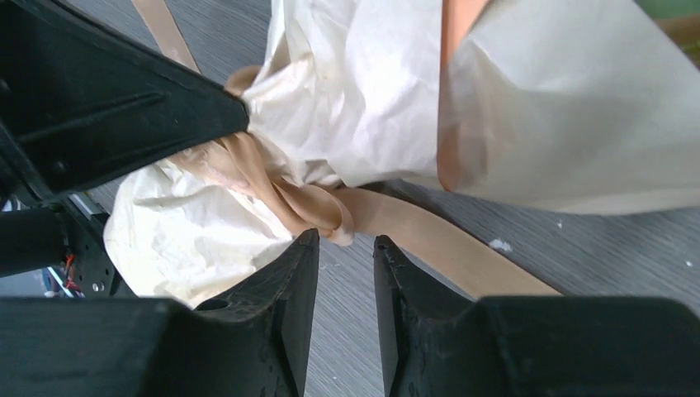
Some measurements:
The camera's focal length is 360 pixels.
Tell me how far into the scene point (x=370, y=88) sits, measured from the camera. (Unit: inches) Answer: Somewhere near 4.2 in.
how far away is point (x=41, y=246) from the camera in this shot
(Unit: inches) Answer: About 13.5 in from the camera.
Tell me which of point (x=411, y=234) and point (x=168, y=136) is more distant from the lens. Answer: Point (x=411, y=234) is deeper.
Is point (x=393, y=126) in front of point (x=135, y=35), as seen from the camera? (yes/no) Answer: Yes
